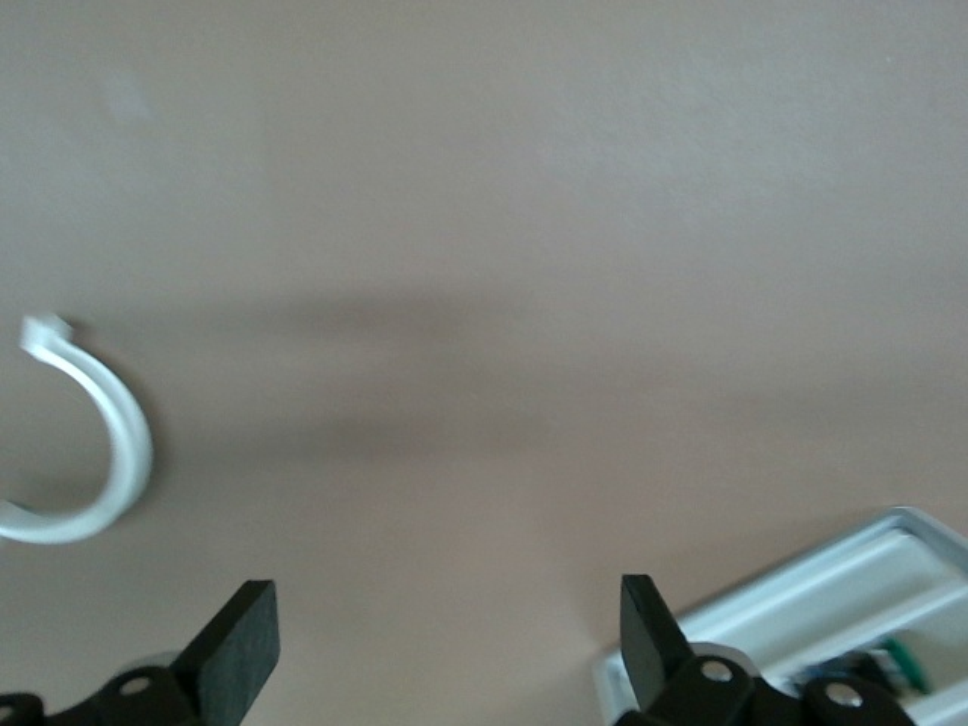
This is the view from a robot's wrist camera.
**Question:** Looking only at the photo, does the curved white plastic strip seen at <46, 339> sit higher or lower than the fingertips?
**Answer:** higher

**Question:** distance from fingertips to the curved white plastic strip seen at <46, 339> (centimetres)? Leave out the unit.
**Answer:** 41.1

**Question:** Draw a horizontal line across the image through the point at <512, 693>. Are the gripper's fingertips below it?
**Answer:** no

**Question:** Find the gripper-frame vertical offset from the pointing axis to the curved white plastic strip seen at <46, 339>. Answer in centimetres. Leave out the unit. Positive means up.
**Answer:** 6.1

